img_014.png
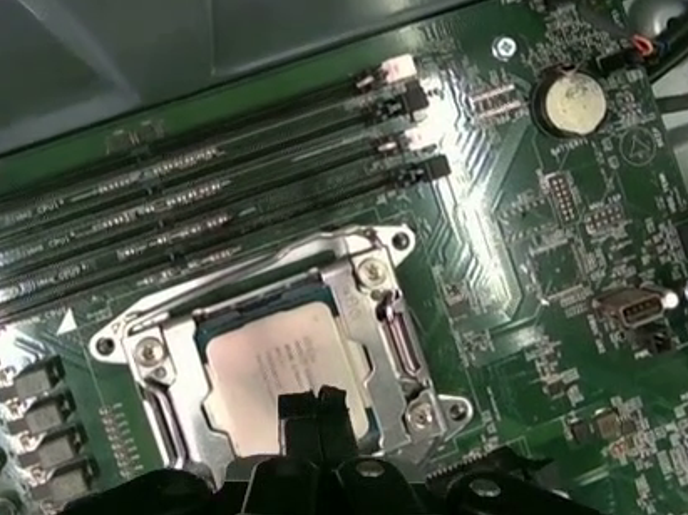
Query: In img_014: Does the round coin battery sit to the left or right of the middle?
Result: Right
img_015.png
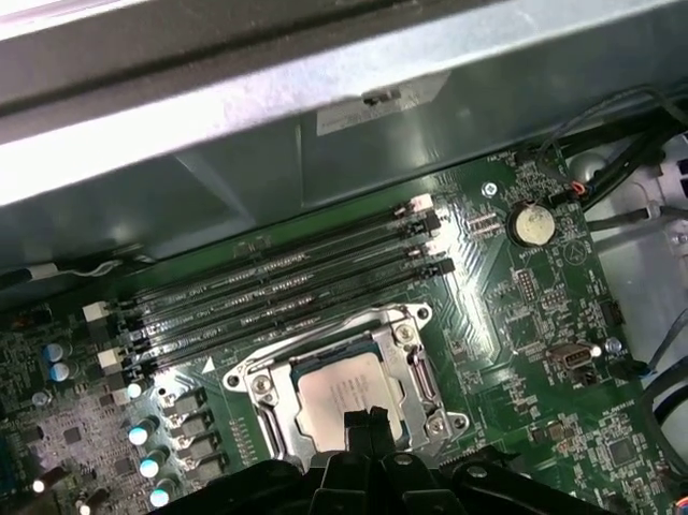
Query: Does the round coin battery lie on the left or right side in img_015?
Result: Right
